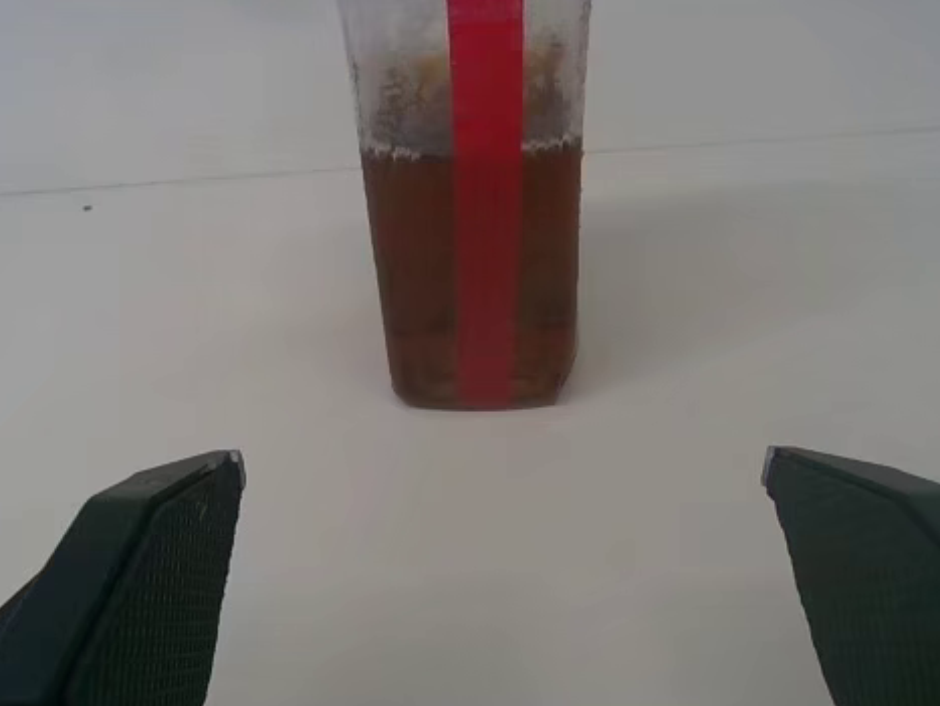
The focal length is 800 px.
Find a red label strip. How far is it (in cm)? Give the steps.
Position in the image: (479, 103)
Edge pixels: (453, 164), (520, 162)
Span in the image = sqrt((520 - 453)^2 + (164 - 162)^2) = 67 px
True span: about 1.3 cm
Distance = focal length * true span / span in the image = 800 * 1.3 / 67 = 15.5 cm
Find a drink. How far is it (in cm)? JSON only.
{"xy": [408, 184], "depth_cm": 16.1}
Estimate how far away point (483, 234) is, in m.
0.165
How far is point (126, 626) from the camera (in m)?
0.066
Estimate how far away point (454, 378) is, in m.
0.184
